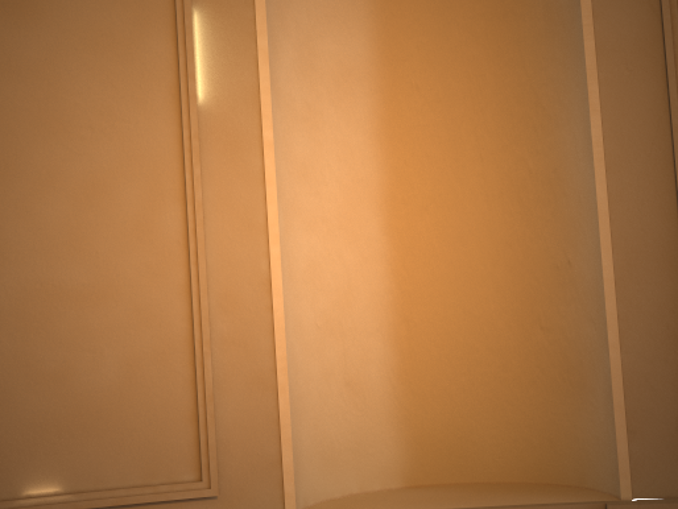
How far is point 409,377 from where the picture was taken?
3.76 m

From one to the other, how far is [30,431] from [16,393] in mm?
109

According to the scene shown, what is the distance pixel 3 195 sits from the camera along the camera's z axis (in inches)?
122

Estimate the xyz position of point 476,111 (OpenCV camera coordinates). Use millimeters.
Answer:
(442, -461, 3776)

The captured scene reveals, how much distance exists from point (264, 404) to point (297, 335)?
0.30m

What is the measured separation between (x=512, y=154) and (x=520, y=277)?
1.27 ft

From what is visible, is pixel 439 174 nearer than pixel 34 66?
No

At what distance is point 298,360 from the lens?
348cm

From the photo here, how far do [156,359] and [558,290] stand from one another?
4.08ft

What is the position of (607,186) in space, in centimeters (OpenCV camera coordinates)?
(76, -19, 333)

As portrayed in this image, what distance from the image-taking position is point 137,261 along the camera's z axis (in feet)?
10.5

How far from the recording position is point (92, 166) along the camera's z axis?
10.5ft

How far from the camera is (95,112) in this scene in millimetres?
3204

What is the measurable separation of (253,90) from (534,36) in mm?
933

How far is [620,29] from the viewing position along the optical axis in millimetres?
3347

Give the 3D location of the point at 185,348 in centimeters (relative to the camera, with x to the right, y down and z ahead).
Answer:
(-43, 26, 323)

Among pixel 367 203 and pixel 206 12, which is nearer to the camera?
pixel 206 12

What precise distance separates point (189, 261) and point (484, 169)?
106 centimetres

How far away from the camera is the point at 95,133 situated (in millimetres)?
3198

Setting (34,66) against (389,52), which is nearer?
(34,66)

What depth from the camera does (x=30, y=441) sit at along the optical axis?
3082 mm
